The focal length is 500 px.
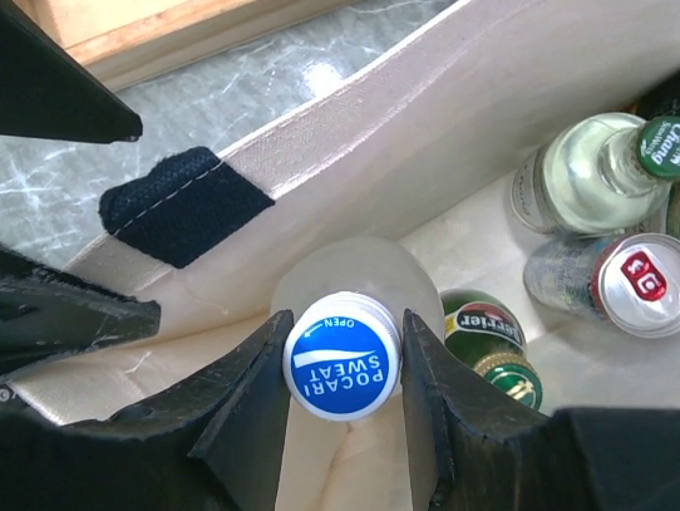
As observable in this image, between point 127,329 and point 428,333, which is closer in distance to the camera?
point 428,333

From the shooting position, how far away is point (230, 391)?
0.087 metres

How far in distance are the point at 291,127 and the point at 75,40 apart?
14.18 inches

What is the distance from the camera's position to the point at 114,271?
0.467ft

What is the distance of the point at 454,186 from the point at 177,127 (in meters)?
0.231

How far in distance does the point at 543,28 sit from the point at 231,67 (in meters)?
0.291

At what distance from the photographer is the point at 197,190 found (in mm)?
136

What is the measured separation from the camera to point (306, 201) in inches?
6.27

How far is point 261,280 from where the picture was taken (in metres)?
0.196

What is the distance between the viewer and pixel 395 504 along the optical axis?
22.8cm

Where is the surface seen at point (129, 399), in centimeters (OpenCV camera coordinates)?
(-6.5, 4.5, 15.5)

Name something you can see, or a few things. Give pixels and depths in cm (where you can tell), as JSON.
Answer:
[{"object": "can", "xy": [631, 283], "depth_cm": 23.3}, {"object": "clear bottle", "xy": [374, 276]}, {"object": "green-capped glass bottle", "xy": [606, 170]}]

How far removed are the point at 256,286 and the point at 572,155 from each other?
173mm

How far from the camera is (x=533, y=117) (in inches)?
9.32

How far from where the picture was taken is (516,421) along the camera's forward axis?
68mm

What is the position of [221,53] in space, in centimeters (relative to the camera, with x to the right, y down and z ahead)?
(-9.3, -16.0, 39.5)

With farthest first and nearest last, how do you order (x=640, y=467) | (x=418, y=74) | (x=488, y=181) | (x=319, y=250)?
(x=488, y=181) → (x=319, y=250) → (x=418, y=74) → (x=640, y=467)

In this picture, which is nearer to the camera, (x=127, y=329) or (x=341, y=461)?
(x=127, y=329)
